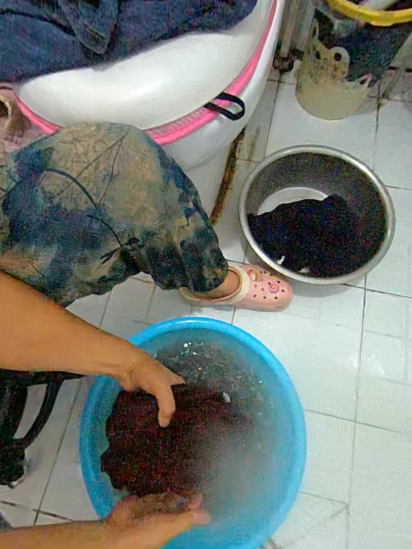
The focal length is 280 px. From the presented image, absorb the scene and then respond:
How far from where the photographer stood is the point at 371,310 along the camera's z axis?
0.672 metres

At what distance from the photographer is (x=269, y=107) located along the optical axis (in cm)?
91.3

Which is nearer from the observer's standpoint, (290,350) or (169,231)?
(169,231)

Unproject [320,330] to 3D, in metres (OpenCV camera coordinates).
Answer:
(0.268, 0.131, 0.661)

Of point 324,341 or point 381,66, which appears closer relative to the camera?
point 324,341

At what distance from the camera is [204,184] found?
52.1 centimetres

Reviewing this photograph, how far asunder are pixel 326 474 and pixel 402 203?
0.674 m

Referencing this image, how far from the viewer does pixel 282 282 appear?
62.6cm

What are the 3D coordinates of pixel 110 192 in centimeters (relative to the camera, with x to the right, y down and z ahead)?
(-8.2, -7.1, 24.2)

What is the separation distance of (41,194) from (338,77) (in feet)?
2.721

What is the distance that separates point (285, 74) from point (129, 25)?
692 mm

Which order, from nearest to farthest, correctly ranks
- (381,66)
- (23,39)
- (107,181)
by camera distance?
(107,181), (23,39), (381,66)

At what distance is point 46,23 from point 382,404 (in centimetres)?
84.3

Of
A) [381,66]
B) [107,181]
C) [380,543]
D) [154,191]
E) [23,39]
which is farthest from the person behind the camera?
[381,66]

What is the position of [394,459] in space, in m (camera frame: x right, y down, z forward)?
(0.395, 0.389, 0.590)

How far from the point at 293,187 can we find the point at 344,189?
126mm

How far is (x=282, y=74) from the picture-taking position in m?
0.848

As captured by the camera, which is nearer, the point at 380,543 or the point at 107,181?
the point at 107,181

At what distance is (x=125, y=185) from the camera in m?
0.244

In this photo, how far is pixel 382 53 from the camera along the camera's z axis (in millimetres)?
690

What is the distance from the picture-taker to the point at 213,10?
25.6 cm

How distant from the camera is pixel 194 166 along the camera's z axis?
0.420 metres

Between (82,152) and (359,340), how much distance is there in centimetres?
67.0
